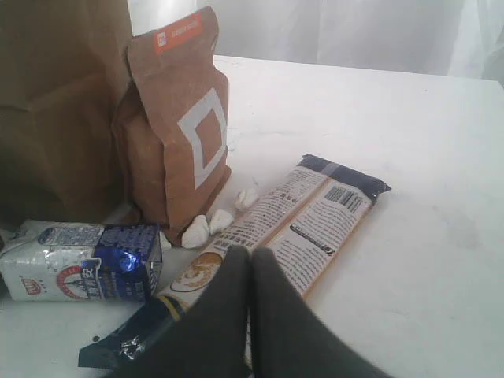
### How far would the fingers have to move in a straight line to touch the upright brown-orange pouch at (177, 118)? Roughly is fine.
20 centimeters.

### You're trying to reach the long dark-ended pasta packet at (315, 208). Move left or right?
Right.

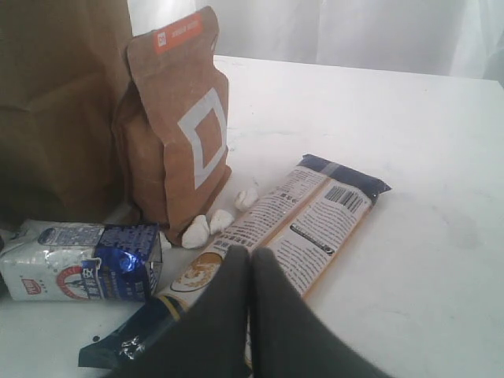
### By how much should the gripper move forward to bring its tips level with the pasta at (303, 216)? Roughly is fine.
21 centimeters.

